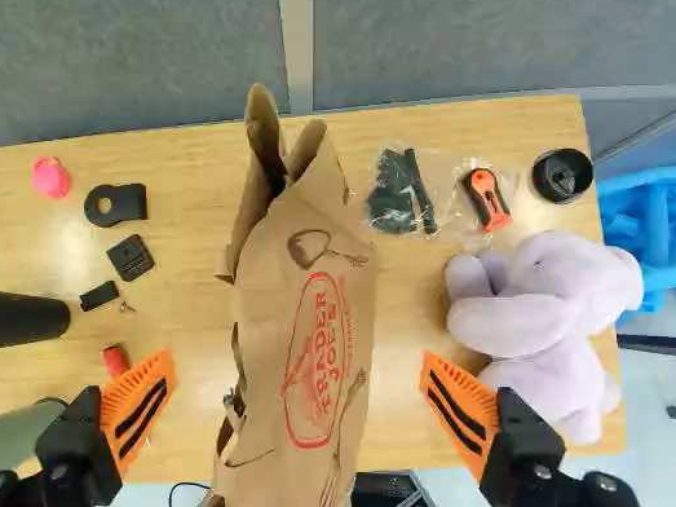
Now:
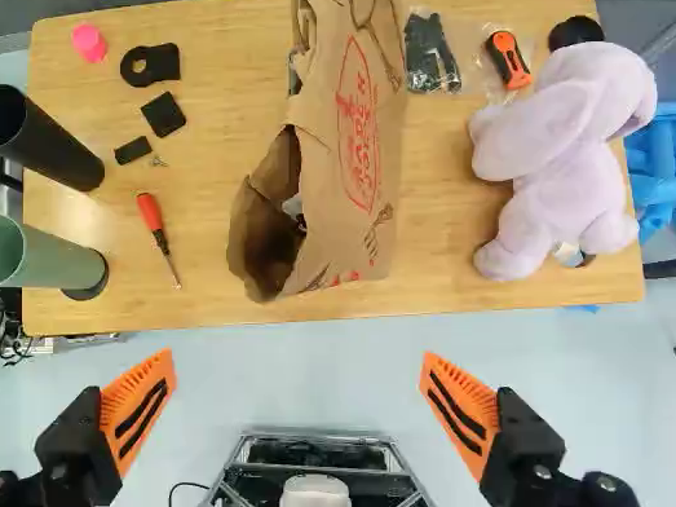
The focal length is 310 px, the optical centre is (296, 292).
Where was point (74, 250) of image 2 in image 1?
[36, 424]
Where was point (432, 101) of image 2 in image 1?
[406, 244]
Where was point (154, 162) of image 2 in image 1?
[121, 307]
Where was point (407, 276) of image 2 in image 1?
[383, 431]
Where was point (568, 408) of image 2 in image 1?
hidden
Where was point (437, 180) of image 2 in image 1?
[413, 326]
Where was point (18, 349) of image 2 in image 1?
hidden
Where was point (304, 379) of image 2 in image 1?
hidden
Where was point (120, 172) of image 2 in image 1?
[87, 317]
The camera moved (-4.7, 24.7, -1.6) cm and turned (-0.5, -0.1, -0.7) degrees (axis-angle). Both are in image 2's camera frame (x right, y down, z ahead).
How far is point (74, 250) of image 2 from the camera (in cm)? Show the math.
In image 1: (36, 424)
Lens distortion: small
Corrected for the turn = (36, 424) rotated by (0.5, 0.1, 0.7) degrees = (36, 417)
Parallax in y = 417 − 250 = 167 px
Pixels from centre = 417 − 292 = 125 px
Depth = (focal length × move down − pixels from centre × move ahead) ÷ parallax = (310 × 24.7 − 125 × (-1.6)) ÷ 167 = (7657 − (-200)) ÷ 167 = 7857 ÷ 167 = 47.0 cm
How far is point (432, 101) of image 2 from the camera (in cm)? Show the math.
In image 1: (406, 244)
Lens distortion: small
Corrected for the turn = (406, 244) rotated by (0.5, 0.1, 0.7) degrees = (407, 243)
Parallax in y = 243 − 101 = 142 px
Pixels from centre = 243 − 292 = -49 px
Depth = (focal length × move down − pixels from centre × move ahead) ÷ parallax = (310 × 24.7 − (-49) × (-1.6)) ÷ 142 = (7657 − 78.4) ÷ 142 = 7578.6 ÷ 142 = 53.4 cm
